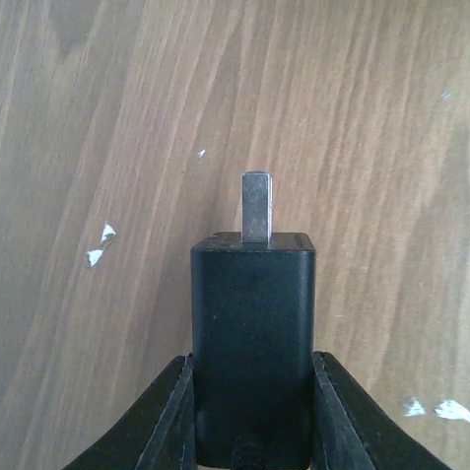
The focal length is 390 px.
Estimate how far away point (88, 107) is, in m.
0.146
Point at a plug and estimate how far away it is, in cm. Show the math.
Pixel: (251, 275)
Edge pixels: (193, 321), (312, 321)
Size in pixels = 312 − 193 = 119 px
True size ≈ 2.5 cm
Depth = focal length × true size / size in pixels = 390 × 2.5 / 119 = 8.2 cm
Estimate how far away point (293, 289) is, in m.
0.078
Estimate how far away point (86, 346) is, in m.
0.133
